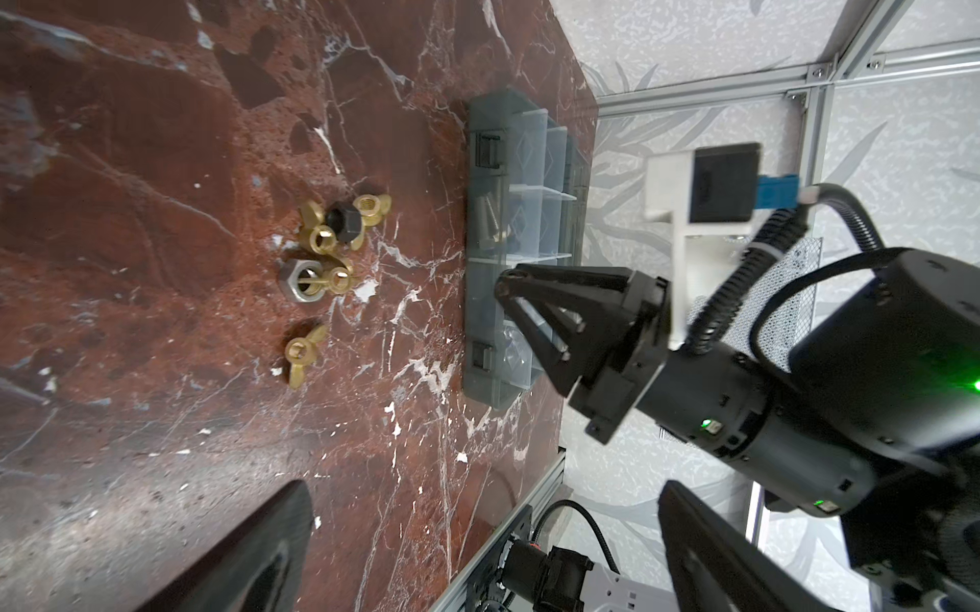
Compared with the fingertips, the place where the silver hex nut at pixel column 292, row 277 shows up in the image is higher.
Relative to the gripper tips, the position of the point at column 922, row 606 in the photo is lower.
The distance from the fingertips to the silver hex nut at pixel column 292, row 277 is 0.163m.
